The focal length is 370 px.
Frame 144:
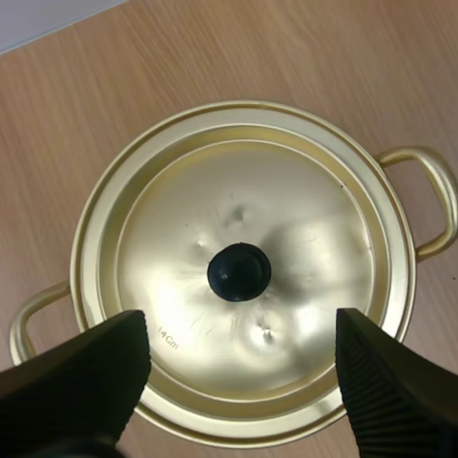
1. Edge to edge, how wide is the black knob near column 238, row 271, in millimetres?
approximately 28 mm
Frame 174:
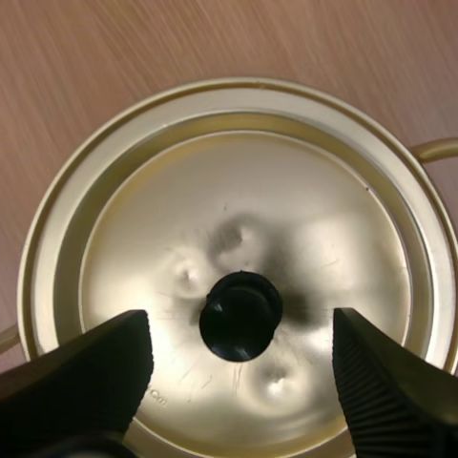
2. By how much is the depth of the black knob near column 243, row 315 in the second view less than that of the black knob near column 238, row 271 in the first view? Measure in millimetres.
41 mm
